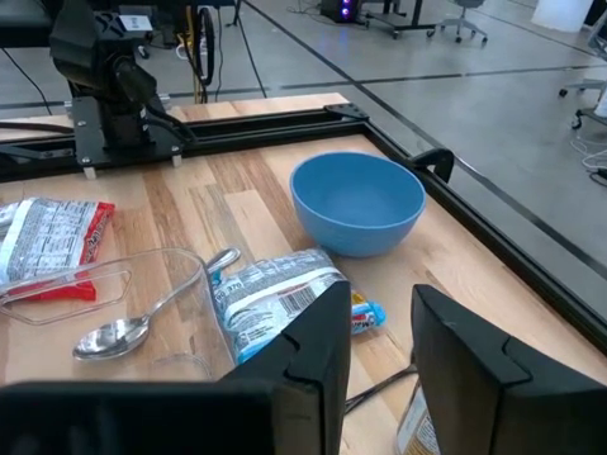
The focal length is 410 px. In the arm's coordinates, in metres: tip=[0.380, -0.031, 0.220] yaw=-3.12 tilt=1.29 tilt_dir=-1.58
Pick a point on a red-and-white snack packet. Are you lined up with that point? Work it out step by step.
Red-and-white snack packet: pixel (36, 238)
Going straight down, the gripper lands: below the picture
Gap right in the picture ≈ -0.283 m
Gap up in the picture ≈ 0.223 m
Picture right, in the arm's axes = (cos(yaw), sin(yaw)) = (cos(-3.12), sin(-3.12)) = (-1.000, -0.022)
Picture up, in the arm's axes = (-sin(yaw), cos(yaw)) = (0.022, -1.000)
Move = gap right · picture right + gap up · picture up = -0.283 · (-1.000, -0.022) + 0.223 · (0.022, -1.000) = (0.288, -0.217) m
Goal = tip + move = (0.380, -0.031) + (0.288, -0.217) = (0.668, -0.248) m
Length of the move = √(0.288² + (-0.217)²) = 0.361 m
Lined up (within 0.02 m)? 0.361 ≥ 0.02, so no
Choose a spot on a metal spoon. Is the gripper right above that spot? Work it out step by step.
Metal spoon: pixel (121, 335)
Going straight down, the gripper lands: below the picture
Gap right in the picture ≈ -0.176 m
Gap up in the picture ≈ 0.142 m
Picture right, in the arm's axes = (cos(yaw), sin(yaw)) = (cos(-3.12), sin(-3.12)) = (-1.000, -0.022)
Picture up, in the arm's axes = (-sin(yaw), cos(yaw)) = (0.022, -1.000)
Move = gap right · picture right + gap up · picture up = -0.176 · (-1.000, -0.022) + 0.142 · (0.022, -1.000) = (0.179, -0.138) m
Goal = tip + move = (0.380, -0.031) + (0.179, -0.138) = (0.559, -0.169) m
Length of the move = √(0.179² + (-0.138)²) = 0.226 m
Lined up (within 0.02 m)? 0.226 ≥ 0.02, so no
